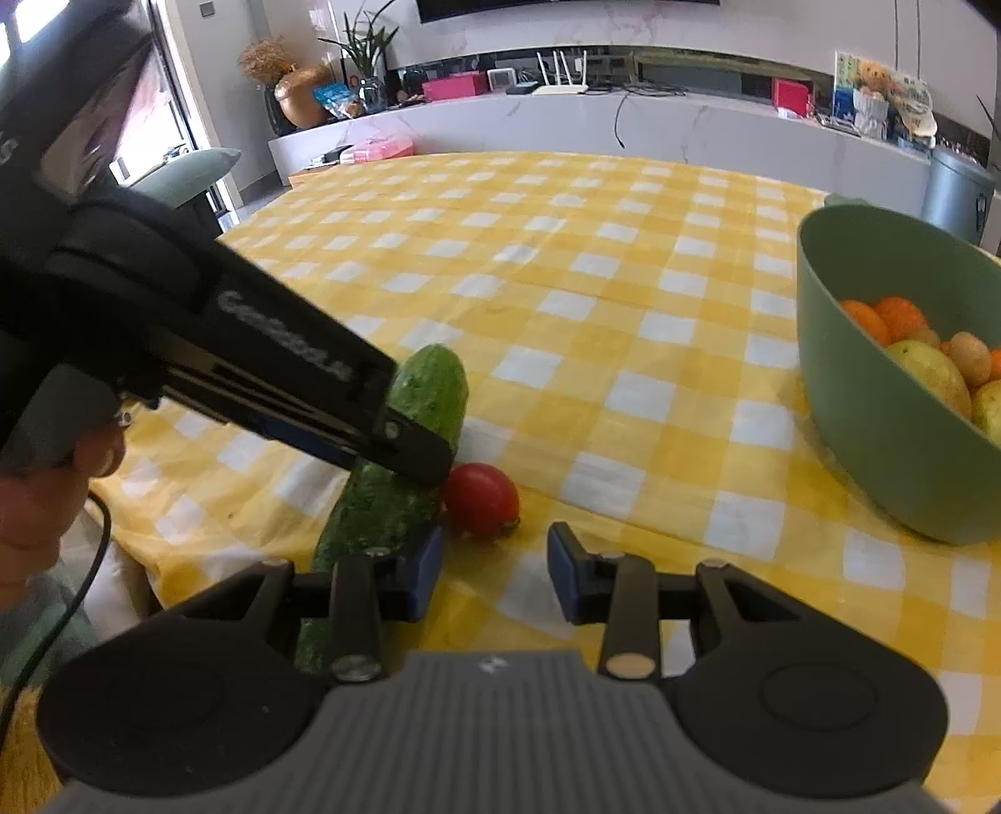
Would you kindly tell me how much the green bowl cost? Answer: Sorry, the photo can't show that.
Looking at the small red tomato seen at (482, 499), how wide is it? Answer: 1.1in
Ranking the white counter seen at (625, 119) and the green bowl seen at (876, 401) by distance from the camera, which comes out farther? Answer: The white counter
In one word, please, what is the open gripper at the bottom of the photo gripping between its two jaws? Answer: Nothing
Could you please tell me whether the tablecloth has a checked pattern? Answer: Yes, it does.
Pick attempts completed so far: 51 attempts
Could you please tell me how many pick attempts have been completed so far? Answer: So far, 51 attempts have been completed.
